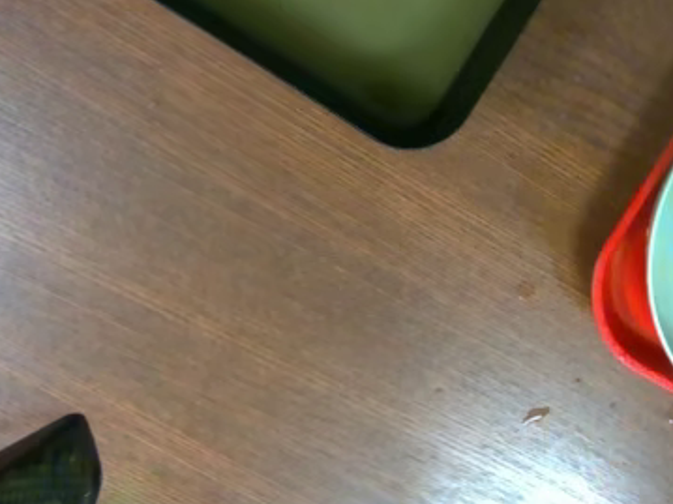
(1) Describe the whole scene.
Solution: A brown wood-grain surface fills most of the view, with light glaring off it near the bottom right. Part of a green tray-like object with a dark rim shows at the top, and a red container with something pale green in it is cut off at the right edge. A dark object pokes in at the bottom-left corner, and a small fleck lies on the surface at the lower right.
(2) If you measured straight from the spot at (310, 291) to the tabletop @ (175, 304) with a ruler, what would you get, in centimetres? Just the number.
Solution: 6.4
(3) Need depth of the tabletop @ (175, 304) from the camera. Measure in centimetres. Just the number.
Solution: 29.9
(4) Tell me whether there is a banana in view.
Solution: No, there isn't.
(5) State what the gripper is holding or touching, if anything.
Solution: The gripper doesn't appear to be holding or touching anything in view.
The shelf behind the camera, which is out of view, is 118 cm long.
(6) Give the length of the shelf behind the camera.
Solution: 118 cm
